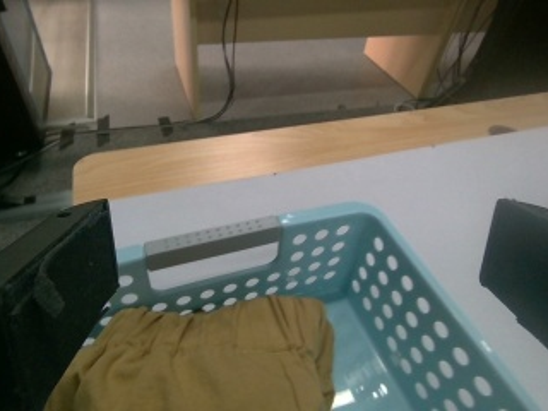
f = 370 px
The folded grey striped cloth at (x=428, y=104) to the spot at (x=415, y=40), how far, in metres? I don't see the folded grey striped cloth anywhere in the frame.
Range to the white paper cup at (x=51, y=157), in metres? I'd need a view that shows the white paper cup, and this one doesn't.
